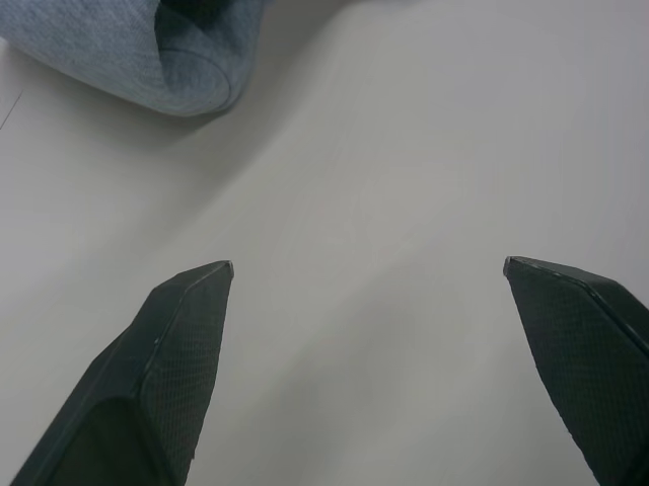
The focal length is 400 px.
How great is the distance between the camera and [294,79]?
0.590 ft

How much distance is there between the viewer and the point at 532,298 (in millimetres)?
88

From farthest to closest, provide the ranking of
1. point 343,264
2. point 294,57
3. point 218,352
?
point 294,57 → point 343,264 → point 218,352

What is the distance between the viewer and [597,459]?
0.067 metres

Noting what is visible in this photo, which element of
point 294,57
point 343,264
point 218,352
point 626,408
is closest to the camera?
point 626,408

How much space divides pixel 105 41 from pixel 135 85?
0.018 meters

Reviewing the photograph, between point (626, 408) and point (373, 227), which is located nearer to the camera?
point (626, 408)

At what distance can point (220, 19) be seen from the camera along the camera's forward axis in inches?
6.13

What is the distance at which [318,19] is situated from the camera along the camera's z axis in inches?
7.53

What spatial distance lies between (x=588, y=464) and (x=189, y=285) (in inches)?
3.07

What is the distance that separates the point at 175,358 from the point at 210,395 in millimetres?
18

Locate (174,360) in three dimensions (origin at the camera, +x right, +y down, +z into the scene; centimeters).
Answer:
(-2.5, 1.9, 6.6)

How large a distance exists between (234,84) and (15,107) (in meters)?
0.120

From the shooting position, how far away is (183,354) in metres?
0.069

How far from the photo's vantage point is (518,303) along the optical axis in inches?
3.69

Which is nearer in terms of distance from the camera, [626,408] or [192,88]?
[626,408]

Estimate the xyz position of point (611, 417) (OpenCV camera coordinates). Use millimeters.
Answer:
(48, 29, 65)

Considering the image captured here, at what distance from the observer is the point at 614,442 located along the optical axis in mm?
64

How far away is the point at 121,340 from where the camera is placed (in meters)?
0.063

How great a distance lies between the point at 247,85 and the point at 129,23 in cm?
6.6

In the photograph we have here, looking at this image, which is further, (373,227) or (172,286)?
(373,227)

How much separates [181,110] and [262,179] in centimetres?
4.3

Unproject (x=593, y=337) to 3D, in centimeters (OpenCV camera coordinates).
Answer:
(4.8, 1.7, 7.0)
